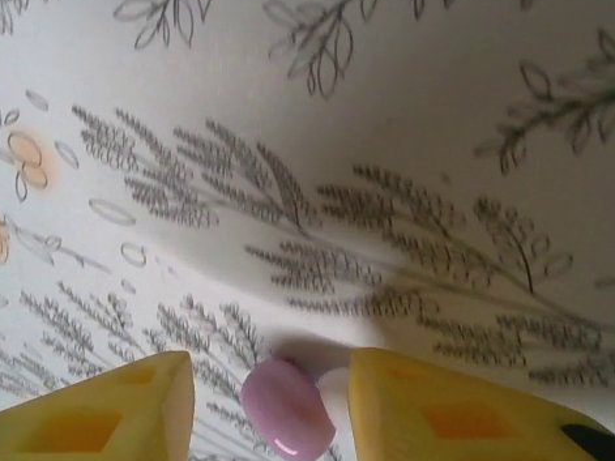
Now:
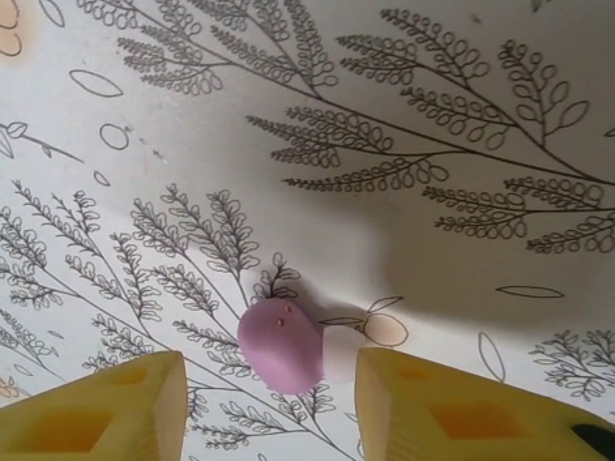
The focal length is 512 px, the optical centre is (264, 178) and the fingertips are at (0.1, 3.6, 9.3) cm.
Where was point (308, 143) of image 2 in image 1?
[303, 272]
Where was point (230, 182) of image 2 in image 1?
[238, 297]
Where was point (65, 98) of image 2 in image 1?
[89, 222]
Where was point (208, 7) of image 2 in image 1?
[196, 157]
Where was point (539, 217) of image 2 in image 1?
[537, 352]
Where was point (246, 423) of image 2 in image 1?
out of view
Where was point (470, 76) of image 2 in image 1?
[448, 225]
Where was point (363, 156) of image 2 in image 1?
[355, 286]
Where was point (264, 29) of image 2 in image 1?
[248, 177]
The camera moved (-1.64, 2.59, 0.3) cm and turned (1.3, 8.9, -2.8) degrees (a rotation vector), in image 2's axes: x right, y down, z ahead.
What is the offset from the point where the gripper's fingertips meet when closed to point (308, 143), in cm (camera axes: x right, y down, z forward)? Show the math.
Same point in image 1: (303, 272)
Lens distortion: small
With the camera's turn undone = (303, 272) rotated by (-1.3, -8.9, 2.8) degrees = (218, 284)
Disparity in y = 284 − 143 = 141 px
Pixels from centre = 284 − 178 = 106 px
Depth = (focal length × move down − pixels from centre × move ahead) ÷ disparity = (512 × 2.59 − 106 × 0.3) ÷ 141 = (1326.08 − 31.8) ÷ 141 = 1294.28 ÷ 141 = 9.2 cm
Right of the camera = (x − centre x) × depth ÷ focal length = (308 − 264) × 9.2 ÷ 512 = 0.8 cm
Down from the camera = (y − centre y) × depth ÷ focal length = (143 − 178) × 9.2 ÷ 512 = -0.6 cm
From the fingertips = (right, down, depth) − fingertips = (0.8, -0.6, 9.2) − (0.1, 3.6, 9.3) = (0.7, -4.2, -0.1) cm
Between the fingers? no
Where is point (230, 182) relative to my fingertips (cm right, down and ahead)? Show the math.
Same point in image 1: (238, 297)
Lens distortion: small
With the camera's turn undone = (238, 297) rotated by (-1.3, -8.9, 2.8) degrees = (150, 309)
Disparity in y = 309 − 182 = 127 px
Pixels from centre = 309 − 178 = 131 px
Depth = (focal length × move down − pixels from centre × move ahead) ÷ disparity = (512 × 2.59 − 131 × 0.3) ÷ 127 = (1326.08 − 39.3) ÷ 127 = 1286.78 ÷ 127 = 10.1 cm
Right of the camera = (x − centre x) × depth ÷ focal length = (230 − 264) × 10.1 ÷ 512 = -0.7 cm
Down from the camera = (y − centre y) × depth ÷ focal length = (182 − 178) × 10.1 ÷ 512 = 0.1 cm
From the fingertips = (right, down, depth) − fingertips = (-0.7, 0.1, 10.1) − (0.1, 3.6, 9.3) = (-0.8, -3.5, 0.8) cm
Between the fingers? no
